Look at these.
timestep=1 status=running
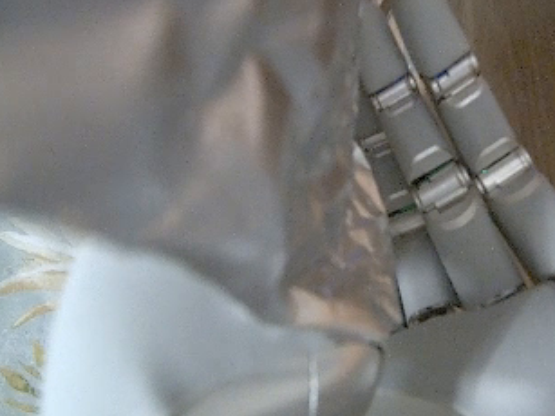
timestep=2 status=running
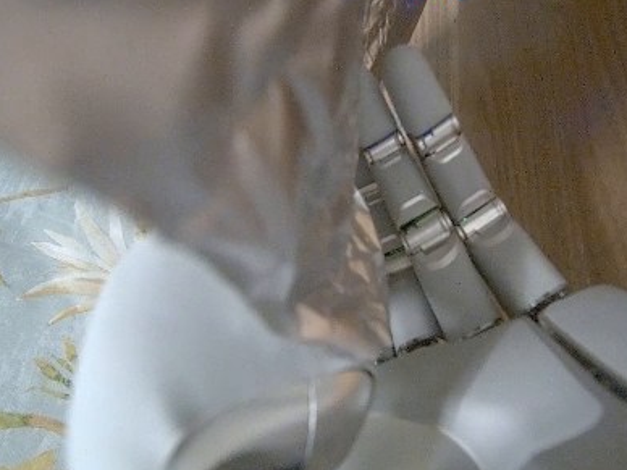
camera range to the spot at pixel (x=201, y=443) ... 45 mm
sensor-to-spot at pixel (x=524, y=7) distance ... 245 mm
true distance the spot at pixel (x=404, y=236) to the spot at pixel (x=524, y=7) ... 245 mm
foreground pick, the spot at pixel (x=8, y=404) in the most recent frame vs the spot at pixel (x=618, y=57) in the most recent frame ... The spot at pixel (x=618, y=57) in the most recent frame
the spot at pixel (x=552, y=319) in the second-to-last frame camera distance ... 55 mm
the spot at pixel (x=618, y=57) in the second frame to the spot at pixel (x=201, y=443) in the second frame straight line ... 242 mm
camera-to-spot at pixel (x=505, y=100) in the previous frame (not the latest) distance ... 232 mm
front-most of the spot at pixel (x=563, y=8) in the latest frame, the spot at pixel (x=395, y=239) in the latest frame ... The spot at pixel (x=395, y=239) in the latest frame
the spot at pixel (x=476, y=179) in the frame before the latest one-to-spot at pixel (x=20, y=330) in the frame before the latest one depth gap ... 313 mm
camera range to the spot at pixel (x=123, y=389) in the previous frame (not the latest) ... 49 mm
